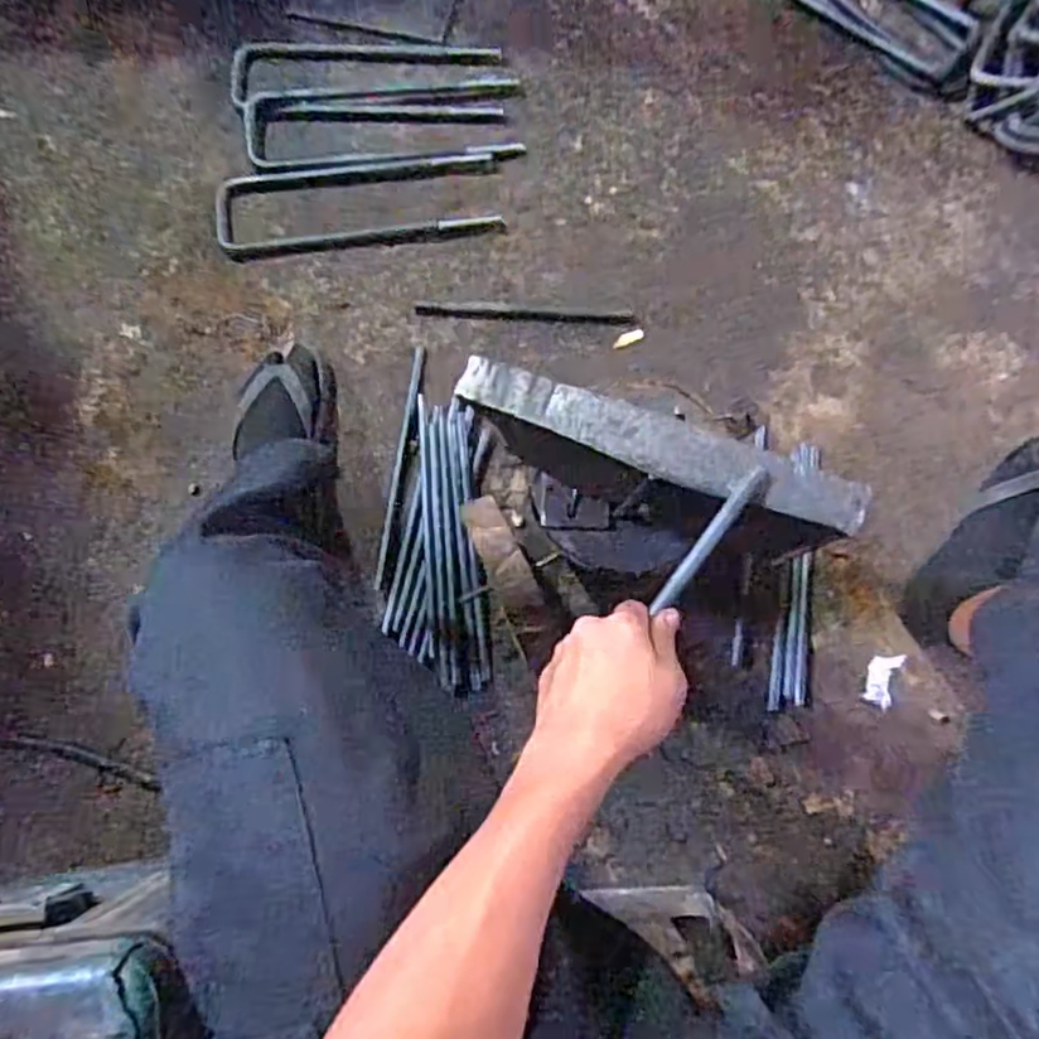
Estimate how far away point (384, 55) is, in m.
1.048
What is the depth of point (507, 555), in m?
0.718
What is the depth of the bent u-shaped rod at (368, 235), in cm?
101.1
